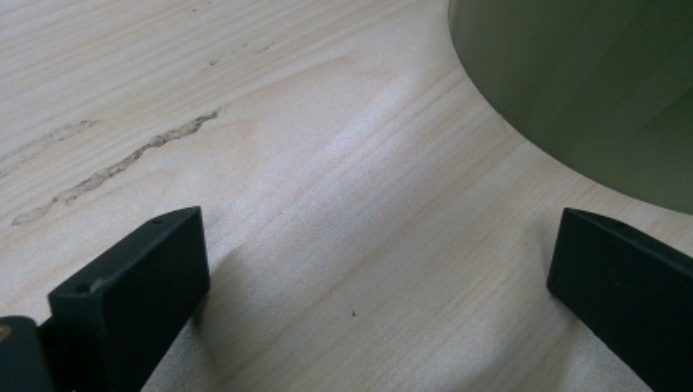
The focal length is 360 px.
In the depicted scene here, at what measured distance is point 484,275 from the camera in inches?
3.83

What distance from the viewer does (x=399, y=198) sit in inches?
4.24

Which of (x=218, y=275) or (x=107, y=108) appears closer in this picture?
(x=218, y=275)

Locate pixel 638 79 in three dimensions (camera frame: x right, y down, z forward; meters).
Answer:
(0.068, -0.027, 0.081)

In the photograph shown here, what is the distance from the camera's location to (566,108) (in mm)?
100

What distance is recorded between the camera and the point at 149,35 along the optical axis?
0.140 metres

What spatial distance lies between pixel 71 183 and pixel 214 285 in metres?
0.059

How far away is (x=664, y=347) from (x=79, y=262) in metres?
0.135

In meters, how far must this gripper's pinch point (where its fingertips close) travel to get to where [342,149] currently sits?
0.025

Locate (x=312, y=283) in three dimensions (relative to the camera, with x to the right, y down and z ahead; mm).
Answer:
(-9, 24, 96)

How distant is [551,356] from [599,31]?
0.260 ft

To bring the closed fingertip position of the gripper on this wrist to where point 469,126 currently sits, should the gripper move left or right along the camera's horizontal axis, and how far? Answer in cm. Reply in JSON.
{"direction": "right", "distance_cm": 3.2}

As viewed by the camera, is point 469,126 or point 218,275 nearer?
point 218,275

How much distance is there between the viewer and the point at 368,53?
0.445 feet

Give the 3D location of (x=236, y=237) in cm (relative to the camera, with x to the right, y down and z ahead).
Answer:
(-3.1, 1.2, 10.2)

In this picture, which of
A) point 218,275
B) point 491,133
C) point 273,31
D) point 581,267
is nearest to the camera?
point 581,267

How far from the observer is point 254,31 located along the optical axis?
14.1 cm

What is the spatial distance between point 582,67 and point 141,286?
11.1 cm

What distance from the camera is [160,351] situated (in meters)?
0.066

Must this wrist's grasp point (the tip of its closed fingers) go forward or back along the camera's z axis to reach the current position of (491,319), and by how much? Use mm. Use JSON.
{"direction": "back", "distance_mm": 20}

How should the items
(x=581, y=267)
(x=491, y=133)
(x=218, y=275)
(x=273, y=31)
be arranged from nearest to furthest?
1. (x=581, y=267)
2. (x=218, y=275)
3. (x=491, y=133)
4. (x=273, y=31)

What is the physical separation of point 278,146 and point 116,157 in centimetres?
5.3

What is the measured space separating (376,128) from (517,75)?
4.6 cm

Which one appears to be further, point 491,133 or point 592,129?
point 491,133

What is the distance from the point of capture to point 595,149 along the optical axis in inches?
4.04

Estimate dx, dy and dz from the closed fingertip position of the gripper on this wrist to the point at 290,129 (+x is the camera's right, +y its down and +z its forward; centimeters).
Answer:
(-2.9, -2.9, 0.7)

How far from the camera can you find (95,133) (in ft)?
0.389
